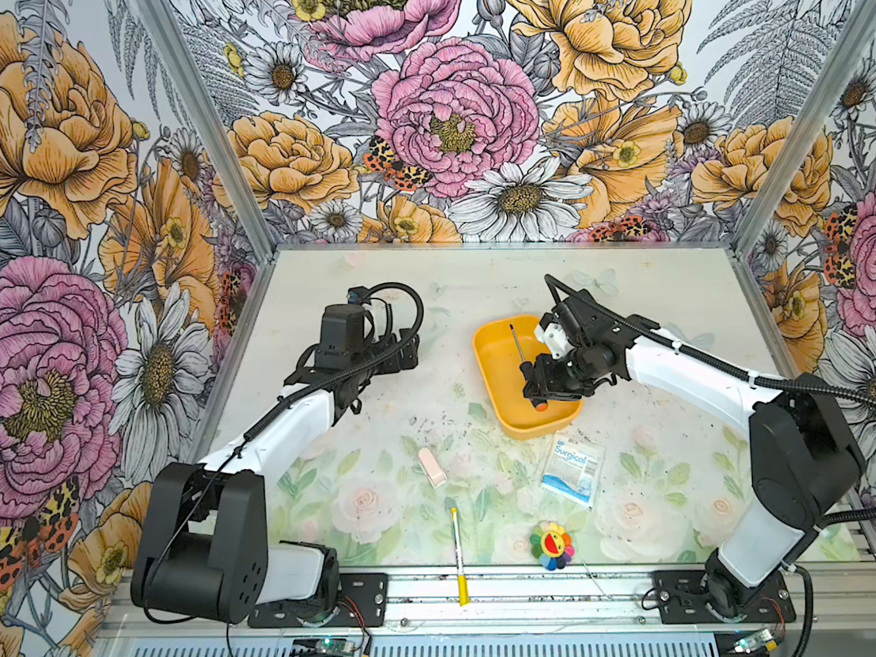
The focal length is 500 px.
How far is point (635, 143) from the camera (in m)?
1.061
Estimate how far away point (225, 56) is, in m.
0.918
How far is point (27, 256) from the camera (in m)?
0.618
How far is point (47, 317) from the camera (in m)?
0.647
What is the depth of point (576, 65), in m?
0.942
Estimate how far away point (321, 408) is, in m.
0.605
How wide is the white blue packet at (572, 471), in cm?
9.8
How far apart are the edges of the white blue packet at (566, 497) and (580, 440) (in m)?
0.103
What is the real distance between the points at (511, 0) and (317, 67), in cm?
37.6
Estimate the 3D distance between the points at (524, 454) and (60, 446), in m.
0.685
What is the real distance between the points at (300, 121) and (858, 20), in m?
1.034
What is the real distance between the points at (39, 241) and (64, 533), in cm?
39.2
